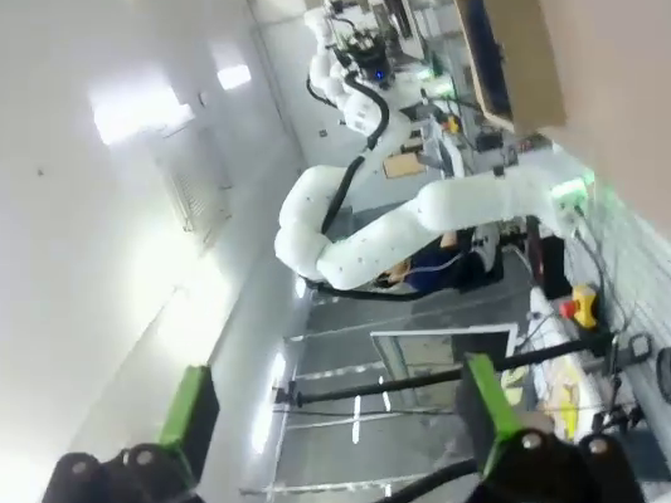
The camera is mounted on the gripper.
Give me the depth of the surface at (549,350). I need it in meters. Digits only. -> 0.66
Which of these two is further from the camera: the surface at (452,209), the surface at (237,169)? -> surface at (237,169)
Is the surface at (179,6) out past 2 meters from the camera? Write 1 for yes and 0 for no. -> 1
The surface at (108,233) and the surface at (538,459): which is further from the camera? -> surface at (108,233)
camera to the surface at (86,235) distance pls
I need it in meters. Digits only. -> 1.94
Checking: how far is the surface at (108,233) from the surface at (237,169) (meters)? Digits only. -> 1.93
